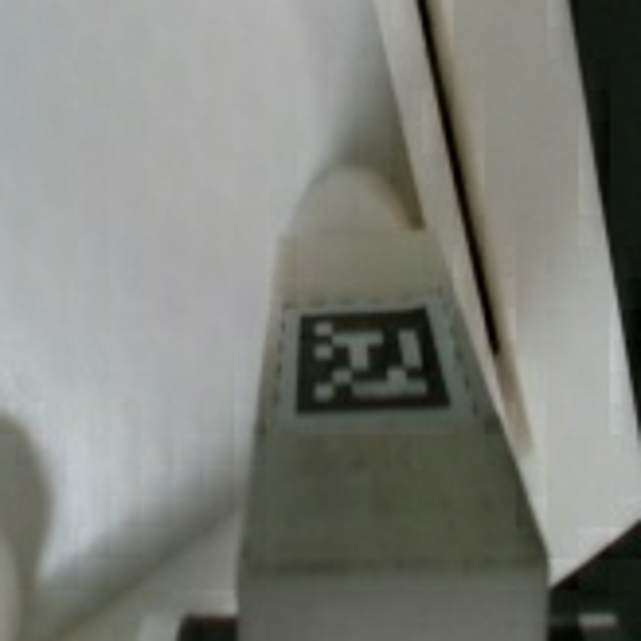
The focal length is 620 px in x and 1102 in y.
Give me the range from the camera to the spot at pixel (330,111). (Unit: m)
0.14m
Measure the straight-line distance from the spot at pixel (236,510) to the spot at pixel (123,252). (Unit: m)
0.05m
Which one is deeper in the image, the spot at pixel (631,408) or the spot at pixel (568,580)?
the spot at pixel (568,580)
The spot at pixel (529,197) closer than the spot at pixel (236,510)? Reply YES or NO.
YES
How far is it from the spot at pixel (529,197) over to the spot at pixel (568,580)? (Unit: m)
0.08m
